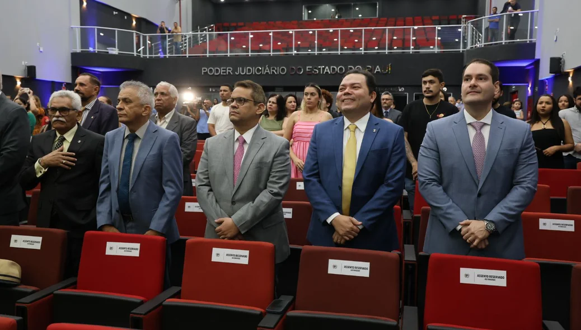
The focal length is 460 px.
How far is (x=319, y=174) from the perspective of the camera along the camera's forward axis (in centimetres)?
263

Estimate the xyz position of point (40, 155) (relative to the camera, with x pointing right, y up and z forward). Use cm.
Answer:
(-155, 6, 287)

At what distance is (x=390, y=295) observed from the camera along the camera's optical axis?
2045 mm

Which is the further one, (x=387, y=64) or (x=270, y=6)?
(x=270, y=6)

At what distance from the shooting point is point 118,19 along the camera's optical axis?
16375 millimetres

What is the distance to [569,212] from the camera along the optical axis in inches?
137

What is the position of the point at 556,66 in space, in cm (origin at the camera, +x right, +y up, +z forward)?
(501, 186, 876)

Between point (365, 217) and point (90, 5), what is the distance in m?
15.3

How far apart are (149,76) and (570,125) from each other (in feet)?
41.3

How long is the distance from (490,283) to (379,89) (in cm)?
1203

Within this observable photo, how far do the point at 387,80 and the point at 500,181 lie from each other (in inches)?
449

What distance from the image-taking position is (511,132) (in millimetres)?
2258

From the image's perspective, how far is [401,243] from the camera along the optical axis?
10.7ft

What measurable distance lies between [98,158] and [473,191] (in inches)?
84.0

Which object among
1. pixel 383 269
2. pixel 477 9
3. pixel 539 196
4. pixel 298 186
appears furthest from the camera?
pixel 477 9

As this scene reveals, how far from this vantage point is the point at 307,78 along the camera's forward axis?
13.7 meters

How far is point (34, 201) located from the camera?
3504 mm

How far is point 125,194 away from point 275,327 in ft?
4.11

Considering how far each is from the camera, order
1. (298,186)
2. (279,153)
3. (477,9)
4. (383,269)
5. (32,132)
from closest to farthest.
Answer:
1. (383,269)
2. (279,153)
3. (298,186)
4. (32,132)
5. (477,9)

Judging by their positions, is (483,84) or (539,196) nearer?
(483,84)

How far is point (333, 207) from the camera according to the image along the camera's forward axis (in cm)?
246

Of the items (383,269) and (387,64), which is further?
(387,64)

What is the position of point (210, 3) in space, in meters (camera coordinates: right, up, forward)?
(-3.80, 7.65, 22.02)
